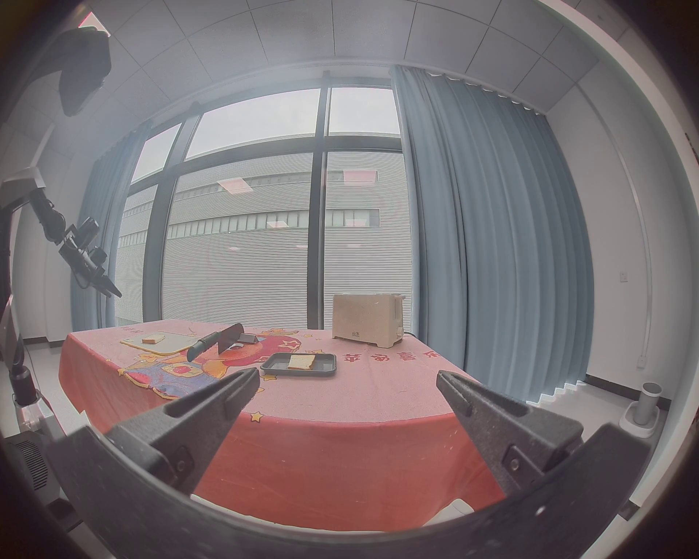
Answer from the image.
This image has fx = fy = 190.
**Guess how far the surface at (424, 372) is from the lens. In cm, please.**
It's about 35.7 cm away.

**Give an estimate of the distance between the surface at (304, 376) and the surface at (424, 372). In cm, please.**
Roughly 24.4 cm.

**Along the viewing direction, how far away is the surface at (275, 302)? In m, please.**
About 1.203 m from the camera.

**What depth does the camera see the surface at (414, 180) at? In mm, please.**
Depth: 987 mm.

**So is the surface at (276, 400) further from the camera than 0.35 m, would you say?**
No.

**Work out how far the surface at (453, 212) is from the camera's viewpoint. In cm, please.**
I'd say 89.4 cm.

